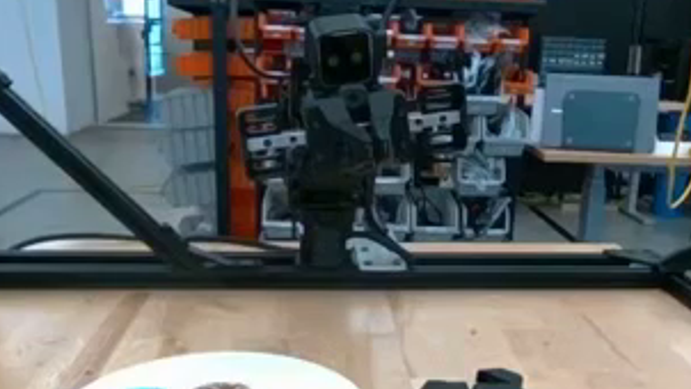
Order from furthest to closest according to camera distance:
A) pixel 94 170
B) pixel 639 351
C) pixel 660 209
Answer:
1. pixel 660 209
2. pixel 94 170
3. pixel 639 351

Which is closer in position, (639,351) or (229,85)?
(639,351)

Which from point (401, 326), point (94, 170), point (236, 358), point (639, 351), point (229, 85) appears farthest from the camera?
point (229, 85)

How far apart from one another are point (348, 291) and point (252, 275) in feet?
0.32

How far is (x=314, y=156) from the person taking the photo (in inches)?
23.23

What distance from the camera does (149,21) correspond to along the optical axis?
4.47 meters

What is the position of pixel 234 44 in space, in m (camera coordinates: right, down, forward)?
(-0.345, -0.464, 2.420)

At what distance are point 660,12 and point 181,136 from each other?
249.1 cm

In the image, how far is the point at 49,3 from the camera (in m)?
4.29

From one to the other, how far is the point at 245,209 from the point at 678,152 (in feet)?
4.44

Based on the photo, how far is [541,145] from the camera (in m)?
2.15

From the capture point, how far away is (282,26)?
234.4 cm

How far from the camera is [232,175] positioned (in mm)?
2454

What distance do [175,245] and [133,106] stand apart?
13.125ft

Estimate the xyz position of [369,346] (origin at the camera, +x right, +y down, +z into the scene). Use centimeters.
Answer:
(2.0, 12.7, 60.7)

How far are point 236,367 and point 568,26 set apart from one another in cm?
349.3

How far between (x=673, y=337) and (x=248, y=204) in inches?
76.26

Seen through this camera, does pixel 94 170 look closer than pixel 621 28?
Yes

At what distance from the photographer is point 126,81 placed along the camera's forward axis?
14.907ft

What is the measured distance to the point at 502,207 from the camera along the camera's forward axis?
2165 millimetres

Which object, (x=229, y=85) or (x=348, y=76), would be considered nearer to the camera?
(x=348, y=76)

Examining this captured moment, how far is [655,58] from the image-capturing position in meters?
3.71

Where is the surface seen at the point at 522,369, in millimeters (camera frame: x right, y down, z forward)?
(139, 137, 562)
